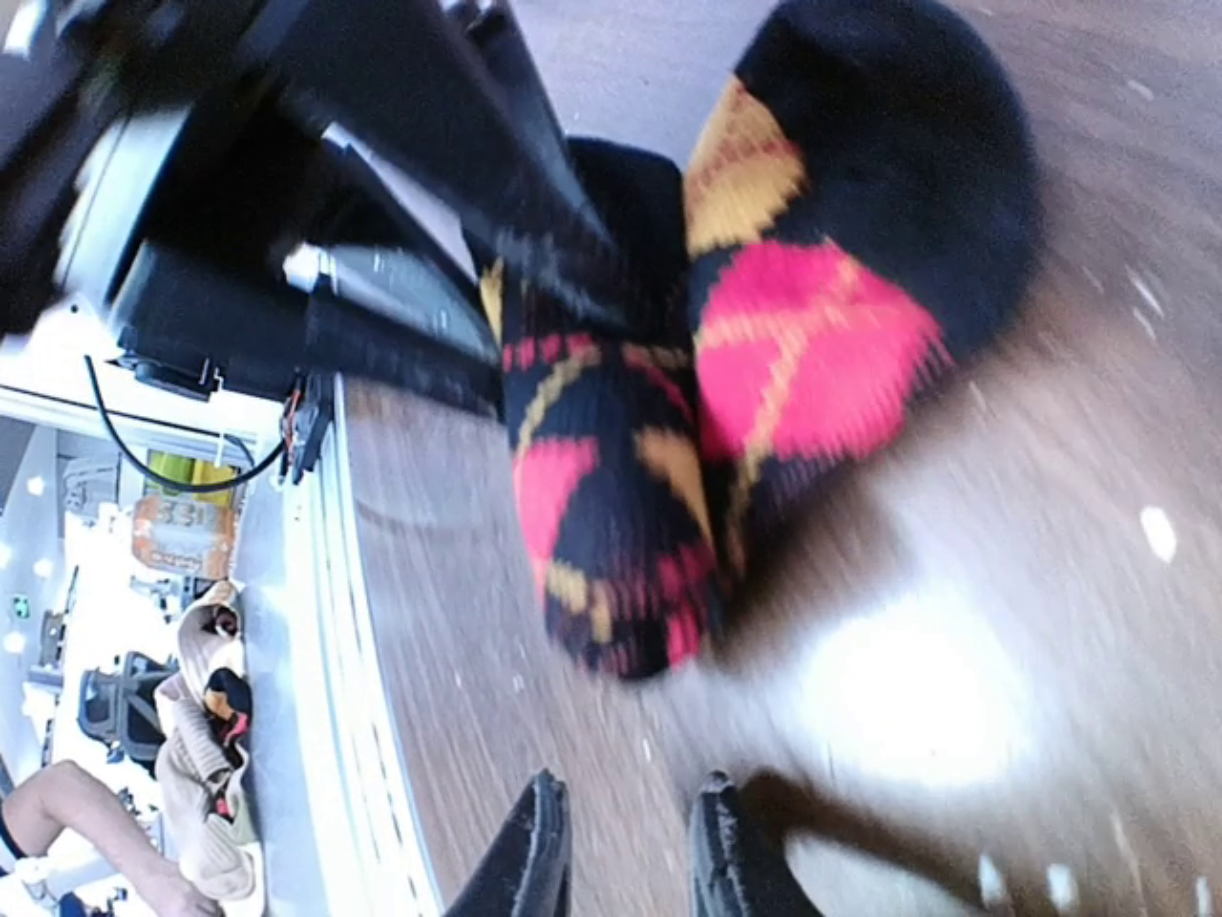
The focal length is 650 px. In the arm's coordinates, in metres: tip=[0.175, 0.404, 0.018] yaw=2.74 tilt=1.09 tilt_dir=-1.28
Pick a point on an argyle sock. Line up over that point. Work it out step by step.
Argyle sock: at (863, 211)
Spot straight below the gripper: (688, 790)
Gap right in the image: about 0.049 m
Gap up in the image: about 0.084 m
Image right, in the arm's axes = (cos(yaw), sin(yaw)) = (cos(2.74), sin(2.74)) = (-0.920, 0.391)
Image up, in the arm's axes = (-sin(yaw), cos(yaw)) = (-0.391, -0.920)
Move = gap right * image right + gap up * image up = 0.049 * (-0.920, 0.391) + 0.084 * (-0.391, -0.920) = (-0.078, -0.058) m
New position = tip + move = (0.175, 0.404) + (-0.078, -0.058) = (0.097, 0.346) m
Distance to move = sqrt((-0.078)^2 + (-0.058)^2) = 0.097 m
Lined up before the move (within 0.02 m)? 0.097 >= 0.02, so no
